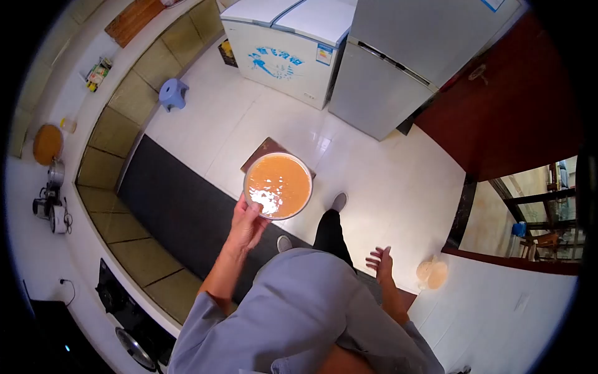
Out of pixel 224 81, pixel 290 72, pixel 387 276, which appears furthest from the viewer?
pixel 224 81

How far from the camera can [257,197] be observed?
1.314 ft

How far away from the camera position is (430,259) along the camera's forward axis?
4.439 feet

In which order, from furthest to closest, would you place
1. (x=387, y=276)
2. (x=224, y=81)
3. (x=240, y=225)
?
(x=224, y=81)
(x=387, y=276)
(x=240, y=225)

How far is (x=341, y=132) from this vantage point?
5.173ft

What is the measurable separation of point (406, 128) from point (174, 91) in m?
2.301

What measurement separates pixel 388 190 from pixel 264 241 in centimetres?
110.1

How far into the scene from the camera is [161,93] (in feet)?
4.699

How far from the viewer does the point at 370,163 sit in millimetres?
1541

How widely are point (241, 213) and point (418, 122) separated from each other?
6.097 ft

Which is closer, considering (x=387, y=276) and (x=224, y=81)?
(x=387, y=276)

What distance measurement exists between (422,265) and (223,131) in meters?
2.266

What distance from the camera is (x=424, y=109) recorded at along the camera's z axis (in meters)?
1.325

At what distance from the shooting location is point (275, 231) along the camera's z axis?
150.9cm

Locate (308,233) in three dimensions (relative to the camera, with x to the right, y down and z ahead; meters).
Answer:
(0.078, 0.356, 1.441)

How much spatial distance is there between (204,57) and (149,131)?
1.057m

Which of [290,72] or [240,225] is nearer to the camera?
[240,225]

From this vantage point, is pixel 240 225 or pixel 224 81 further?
pixel 224 81

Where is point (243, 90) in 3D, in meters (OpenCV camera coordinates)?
(-0.539, -0.953, 1.669)

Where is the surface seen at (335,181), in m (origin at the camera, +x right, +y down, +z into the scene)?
(0.295, -0.043, 1.504)

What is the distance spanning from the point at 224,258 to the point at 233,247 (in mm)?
37

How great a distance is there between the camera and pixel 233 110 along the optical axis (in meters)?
1.679

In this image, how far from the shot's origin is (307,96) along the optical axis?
146.5cm
